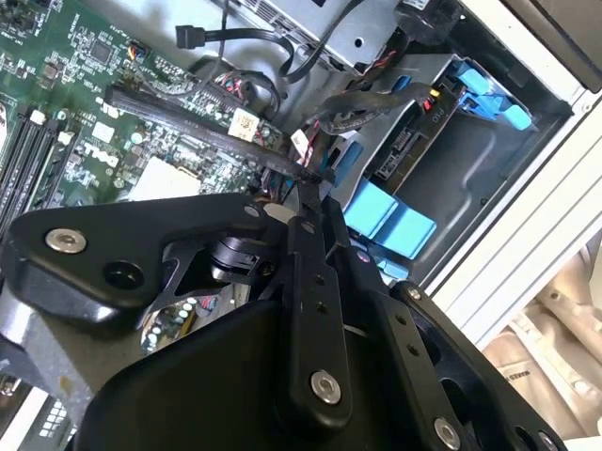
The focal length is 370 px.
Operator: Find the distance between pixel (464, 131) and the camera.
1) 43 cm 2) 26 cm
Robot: 2
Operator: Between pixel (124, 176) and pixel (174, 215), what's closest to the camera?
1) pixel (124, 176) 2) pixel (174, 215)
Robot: 2
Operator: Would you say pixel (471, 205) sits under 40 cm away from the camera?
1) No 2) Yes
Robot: 2
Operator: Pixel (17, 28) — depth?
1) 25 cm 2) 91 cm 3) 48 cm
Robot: 1
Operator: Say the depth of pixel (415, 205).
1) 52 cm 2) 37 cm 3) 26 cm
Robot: 3
